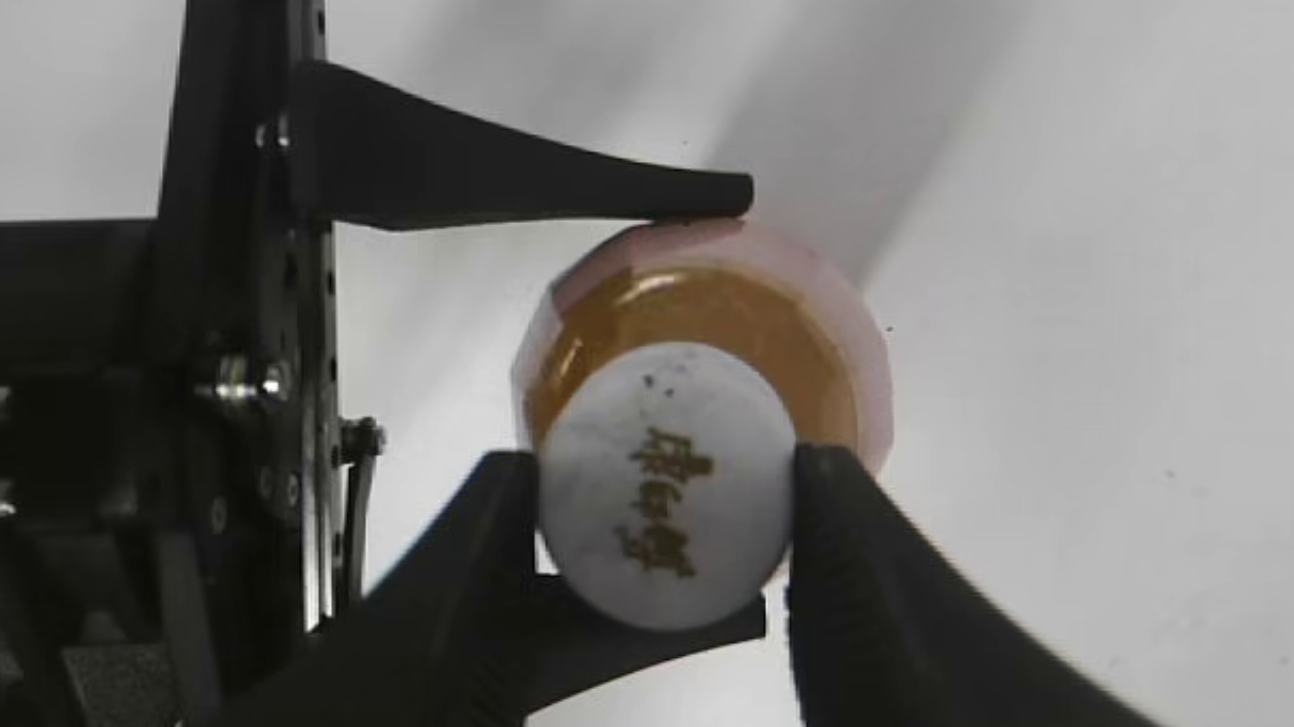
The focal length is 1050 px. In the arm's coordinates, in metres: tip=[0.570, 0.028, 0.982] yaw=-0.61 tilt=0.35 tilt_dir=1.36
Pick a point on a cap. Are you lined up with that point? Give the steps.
Cap: pixel (668, 486)
Where the gripper would land: (669, 527)
Gap right in the picture ~ 0.000 m
Gap up in the picture ~ 0.006 m
Picture right, in the arm's axes = (cos(yaw), sin(yaw)) = (cos(-0.61), sin(-0.61)) = (0.820, -0.573)
Picture up, in the arm's axes = (-sin(yaw), cos(yaw)) = (0.573, 0.820)
Move = gap right * picture right + gap up * picture up = 0.000 * (0.820, -0.573) + 0.006 * (0.573, 0.820) = (0.003, 0.005) m
Target = tip + move = (0.570, 0.028) + (0.003, 0.005) = (0.573, 0.033) m
Length of the move = sqrt(0.003**2 + 0.005**2) = 0.006 m
Lined up (within 0.02 m)? 0.006 < 0.02, so yes
